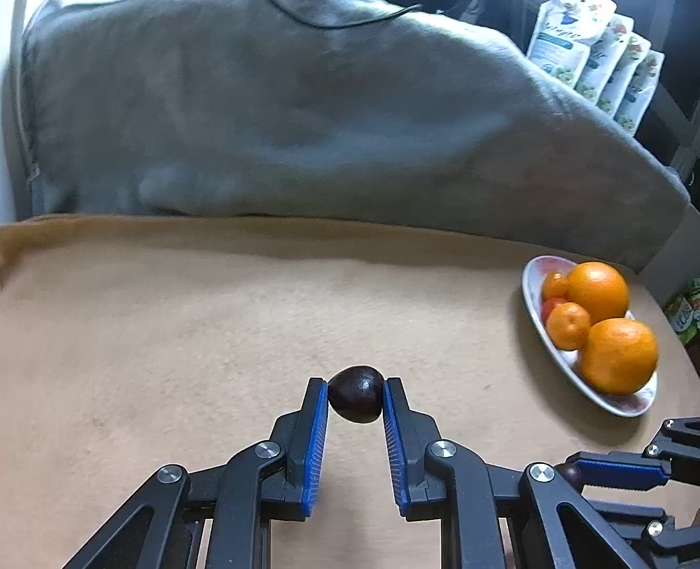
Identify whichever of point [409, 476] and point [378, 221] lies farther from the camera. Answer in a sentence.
Of point [409, 476] and point [378, 221], the one sitting further away is point [378, 221].
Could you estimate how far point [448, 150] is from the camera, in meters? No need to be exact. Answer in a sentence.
The range from the camera to point [448, 150] is 0.21 m.
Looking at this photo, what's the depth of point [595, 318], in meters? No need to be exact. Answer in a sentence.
Point [595, 318] has a depth from the camera of 0.23 m.
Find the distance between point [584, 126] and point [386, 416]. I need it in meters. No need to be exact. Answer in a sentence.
Taking depth into account, point [584, 126] and point [386, 416] are 0.30 m apart.
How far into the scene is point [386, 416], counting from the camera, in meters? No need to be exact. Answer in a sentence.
The camera depth at point [386, 416] is 0.10 m.
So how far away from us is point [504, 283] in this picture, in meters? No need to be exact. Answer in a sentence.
Point [504, 283] sits 0.28 m from the camera.
